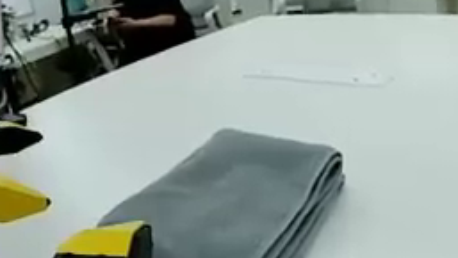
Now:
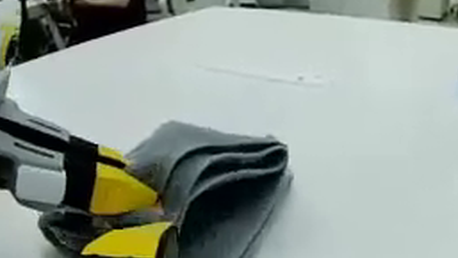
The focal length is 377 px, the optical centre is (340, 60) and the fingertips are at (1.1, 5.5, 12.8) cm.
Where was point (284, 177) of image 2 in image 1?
[335, 179]
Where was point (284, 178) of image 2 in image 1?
[335, 180]
